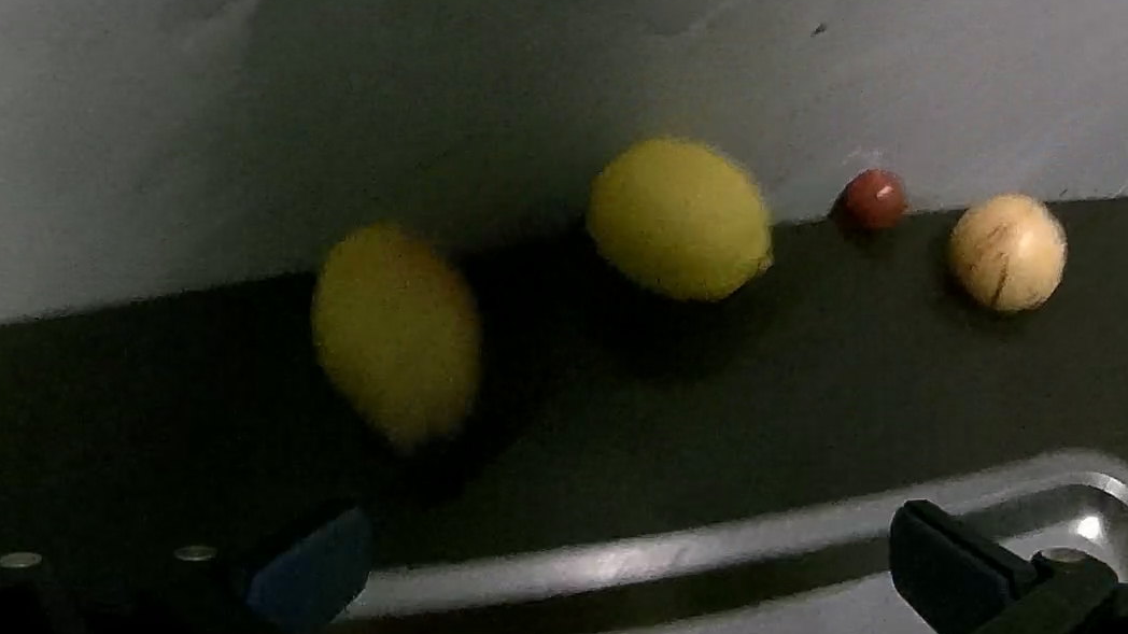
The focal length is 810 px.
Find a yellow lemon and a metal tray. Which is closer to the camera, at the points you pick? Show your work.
Yellow lemon: at (676, 216), depth: about 24.8 cm
Metal tray: at (778, 619), depth: about 20.4 cm
Compare the depths: 20.4 < 24.8
Closer to the camera: metal tray
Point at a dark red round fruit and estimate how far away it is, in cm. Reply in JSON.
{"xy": [874, 197], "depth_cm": 30.1}
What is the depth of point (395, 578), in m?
0.190
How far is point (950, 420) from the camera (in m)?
0.250
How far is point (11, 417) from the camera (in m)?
0.232
